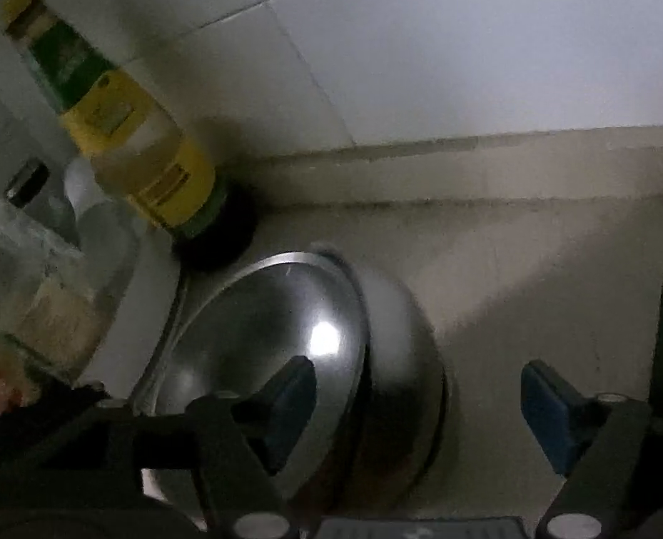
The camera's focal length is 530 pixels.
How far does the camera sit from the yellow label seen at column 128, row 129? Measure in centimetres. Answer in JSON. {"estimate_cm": 34.6}
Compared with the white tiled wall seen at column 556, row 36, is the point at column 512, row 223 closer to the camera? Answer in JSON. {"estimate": false}
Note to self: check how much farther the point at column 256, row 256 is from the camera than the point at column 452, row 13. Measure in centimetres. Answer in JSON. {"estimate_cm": 17.3}
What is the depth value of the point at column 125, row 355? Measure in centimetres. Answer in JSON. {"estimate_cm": 37.1}
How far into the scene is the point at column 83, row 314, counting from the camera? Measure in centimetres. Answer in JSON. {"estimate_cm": 35.3}
